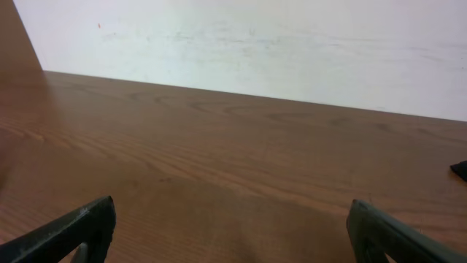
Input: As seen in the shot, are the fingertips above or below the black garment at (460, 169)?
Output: The fingertips appear below the black garment at (460, 169) in the shot.
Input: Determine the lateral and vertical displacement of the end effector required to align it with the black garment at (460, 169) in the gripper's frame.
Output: It's 34.8 cm to the right and 13.3 cm down in the gripper's frame.
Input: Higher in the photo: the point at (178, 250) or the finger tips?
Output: The finger tips are higher in the photo.
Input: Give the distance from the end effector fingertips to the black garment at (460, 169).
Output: Something like 44.0 cm.
